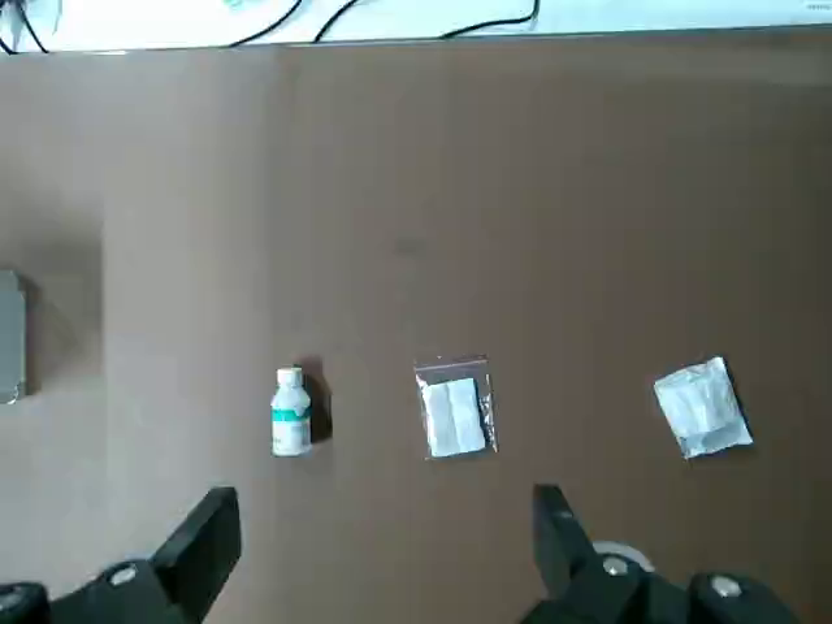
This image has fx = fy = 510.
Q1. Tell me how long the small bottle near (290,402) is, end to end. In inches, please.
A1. 4.0 inches.

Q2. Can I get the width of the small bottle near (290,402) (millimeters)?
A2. 42 millimeters.

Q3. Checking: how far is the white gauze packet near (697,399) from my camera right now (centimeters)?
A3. 61.1 centimeters.

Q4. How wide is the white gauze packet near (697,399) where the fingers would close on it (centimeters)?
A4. 8.7 centimeters.

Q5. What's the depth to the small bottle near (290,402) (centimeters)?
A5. 58.6 centimeters.

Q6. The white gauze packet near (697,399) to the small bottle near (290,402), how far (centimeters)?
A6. 49.0 centimeters.

